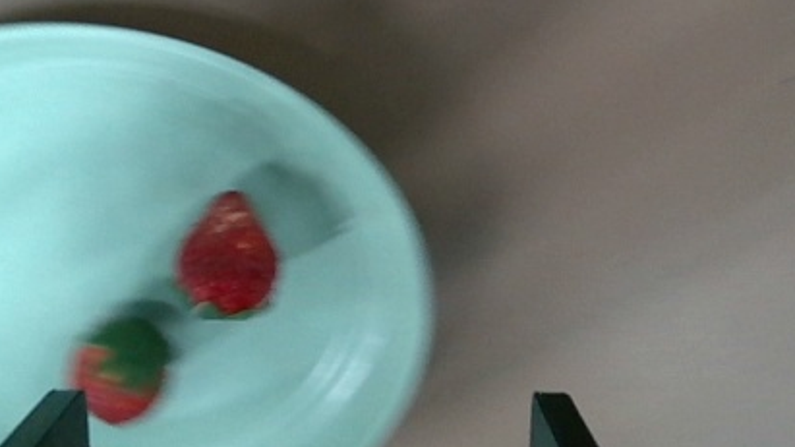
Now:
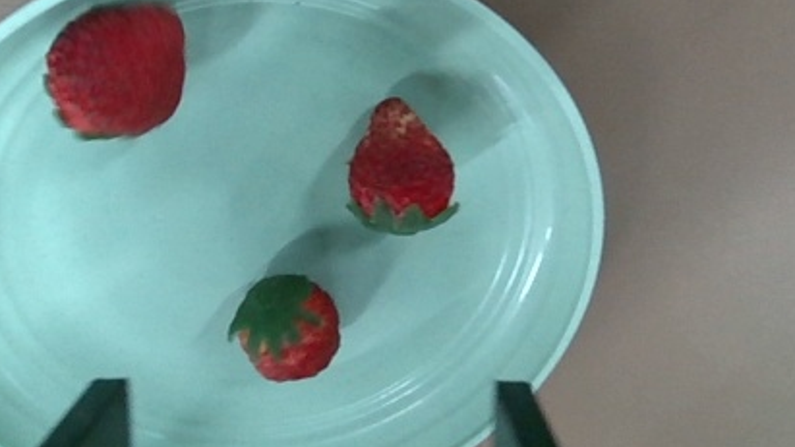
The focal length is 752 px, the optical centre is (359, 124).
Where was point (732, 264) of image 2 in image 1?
[551, 380]
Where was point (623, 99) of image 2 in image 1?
[464, 216]
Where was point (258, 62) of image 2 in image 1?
[122, 130]
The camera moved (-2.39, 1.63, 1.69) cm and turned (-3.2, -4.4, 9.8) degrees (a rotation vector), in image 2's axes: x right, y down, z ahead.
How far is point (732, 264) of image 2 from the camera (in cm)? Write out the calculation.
In image 1: (551, 380)
Lens distortion: small
With the camera's turn undone = (551, 380) rotated by (3.2, 4.4, -9.8) degrees = (648, 298)
Disparity in x = 648 - 732 = -84 px
Pixels from centre = 648 - 359 = 289 px
Depth = (focal length · move right - pixels from centre · move ahead) / disparity = (752 · (-2.39) - 289 · 1.69) / (-84) = (-1797.28 - 488.41) / (-84) = -2285.69 / (-84) = 27.2 cm
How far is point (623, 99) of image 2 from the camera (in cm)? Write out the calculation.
In image 1: (464, 216)
Lens distortion: small
With the camera's turn undone = (464, 216) rotated by (3.2, 4.4, -9.8) degrees = (534, 150)
Disparity in x = 534 - 623 = -89 px
Pixels from centre = 534 - 359 = 175 px
Depth = (focal length · move right - pixels from centre · move ahead) / disparity = (752 · (-2.39) - 175 · 1.69) / (-89) = (-1797.28 - 295.75) / (-89) = -2093.03 / (-89) = 23.5 cm
